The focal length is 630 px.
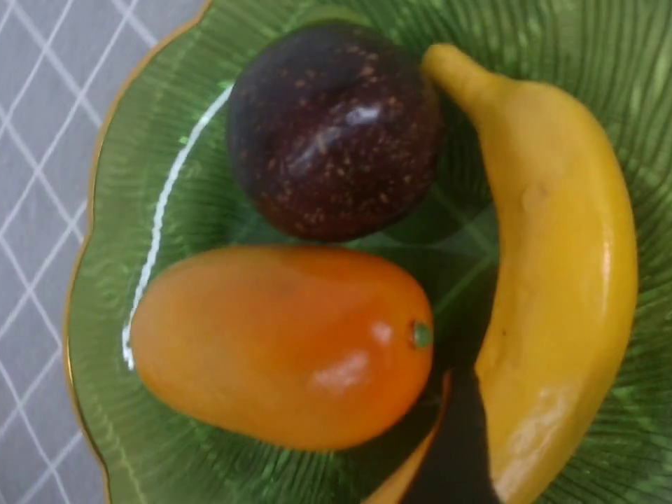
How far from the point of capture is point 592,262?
0.151 metres

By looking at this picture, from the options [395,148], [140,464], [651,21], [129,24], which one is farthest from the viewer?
[129,24]

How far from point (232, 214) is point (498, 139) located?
12.5 centimetres

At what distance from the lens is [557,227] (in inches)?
6.06

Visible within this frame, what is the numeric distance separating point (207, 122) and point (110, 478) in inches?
5.49

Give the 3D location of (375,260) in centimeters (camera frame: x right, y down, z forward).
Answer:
(1.2, 0.2, 18.6)

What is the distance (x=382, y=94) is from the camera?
0.167 metres

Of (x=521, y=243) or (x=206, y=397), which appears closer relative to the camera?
(x=521, y=243)

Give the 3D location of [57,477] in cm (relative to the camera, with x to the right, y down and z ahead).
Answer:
(-14.1, 11.4, 33.4)

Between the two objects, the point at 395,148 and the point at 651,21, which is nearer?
the point at 651,21

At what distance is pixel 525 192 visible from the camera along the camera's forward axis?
0.526 ft

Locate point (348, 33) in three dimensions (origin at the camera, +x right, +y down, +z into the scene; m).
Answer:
(0.004, -0.059, 0.175)

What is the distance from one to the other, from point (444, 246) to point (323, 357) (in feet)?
0.213

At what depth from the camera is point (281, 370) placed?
173 millimetres

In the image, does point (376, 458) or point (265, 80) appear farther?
point (376, 458)

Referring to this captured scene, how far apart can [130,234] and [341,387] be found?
0.422 ft

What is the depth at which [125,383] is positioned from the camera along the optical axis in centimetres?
26.0

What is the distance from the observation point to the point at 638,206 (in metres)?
0.174

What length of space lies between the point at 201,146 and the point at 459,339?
0.402 ft

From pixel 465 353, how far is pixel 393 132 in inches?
3.17

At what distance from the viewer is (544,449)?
159 mm

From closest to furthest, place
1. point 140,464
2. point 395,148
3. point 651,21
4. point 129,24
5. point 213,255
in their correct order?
1. point 651,21
2. point 395,148
3. point 213,255
4. point 140,464
5. point 129,24

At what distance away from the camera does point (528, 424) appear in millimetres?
159
